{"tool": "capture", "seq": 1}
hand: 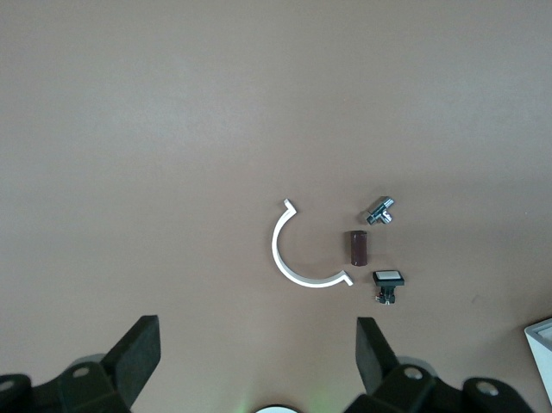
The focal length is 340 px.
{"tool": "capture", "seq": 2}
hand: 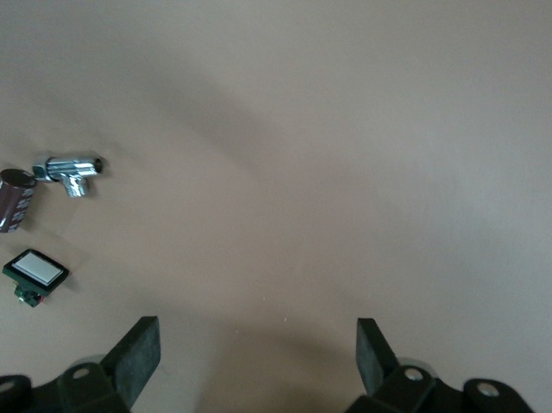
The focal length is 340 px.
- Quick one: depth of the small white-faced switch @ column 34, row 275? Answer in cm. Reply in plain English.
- It's roughly 34.8 centimetres from the lens.
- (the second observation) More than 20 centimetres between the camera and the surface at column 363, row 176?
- Yes.
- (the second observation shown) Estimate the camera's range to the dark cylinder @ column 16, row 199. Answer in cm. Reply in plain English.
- I'd estimate 32.1 centimetres.
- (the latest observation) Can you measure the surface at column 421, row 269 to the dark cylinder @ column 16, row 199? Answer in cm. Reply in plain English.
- 40.7 centimetres or so.
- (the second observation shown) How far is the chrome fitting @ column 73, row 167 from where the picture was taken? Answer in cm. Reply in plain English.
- Looks like 30.8 centimetres.
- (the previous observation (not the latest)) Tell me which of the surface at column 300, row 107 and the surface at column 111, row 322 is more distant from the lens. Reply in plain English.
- That's the surface at column 111, row 322.
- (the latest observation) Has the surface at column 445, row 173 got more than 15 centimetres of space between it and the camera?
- Yes.
